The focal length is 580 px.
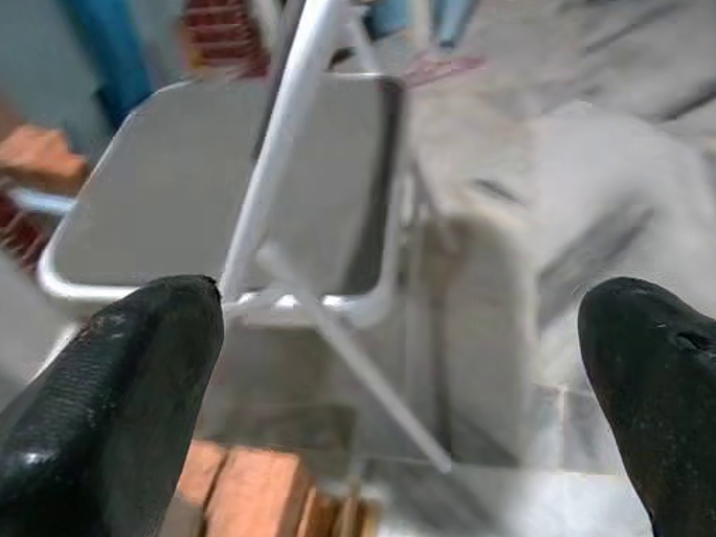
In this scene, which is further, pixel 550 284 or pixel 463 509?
pixel 550 284

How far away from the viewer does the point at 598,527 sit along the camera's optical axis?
2.396 feet

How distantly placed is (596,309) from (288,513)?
23.61 inches

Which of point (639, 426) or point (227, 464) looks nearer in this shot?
point (639, 426)

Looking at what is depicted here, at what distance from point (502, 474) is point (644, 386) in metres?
0.777

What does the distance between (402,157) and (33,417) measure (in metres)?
0.613

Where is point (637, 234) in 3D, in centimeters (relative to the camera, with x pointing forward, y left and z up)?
(100.3, -49.1, 5.9)

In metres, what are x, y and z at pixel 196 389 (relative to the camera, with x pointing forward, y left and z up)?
(0.090, 0.025, -0.019)

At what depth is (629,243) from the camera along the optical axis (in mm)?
992

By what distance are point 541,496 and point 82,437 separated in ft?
2.662

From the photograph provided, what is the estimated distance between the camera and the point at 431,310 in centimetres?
97.5

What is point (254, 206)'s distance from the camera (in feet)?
1.339

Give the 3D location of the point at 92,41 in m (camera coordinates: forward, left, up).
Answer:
(0.692, 0.317, 0.271)

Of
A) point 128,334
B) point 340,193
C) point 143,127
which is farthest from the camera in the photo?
point 143,127

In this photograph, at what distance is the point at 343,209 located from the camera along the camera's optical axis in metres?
0.580

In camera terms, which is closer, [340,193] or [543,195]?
[340,193]

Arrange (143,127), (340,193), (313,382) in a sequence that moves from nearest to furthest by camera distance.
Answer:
(340,193), (143,127), (313,382)

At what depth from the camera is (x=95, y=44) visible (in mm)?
696

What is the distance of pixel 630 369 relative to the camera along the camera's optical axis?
8.4 cm

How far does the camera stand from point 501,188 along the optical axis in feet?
3.725

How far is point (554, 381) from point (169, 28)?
0.776m

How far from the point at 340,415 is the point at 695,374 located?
33.26 inches

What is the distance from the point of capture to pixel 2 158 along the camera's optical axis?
899 mm
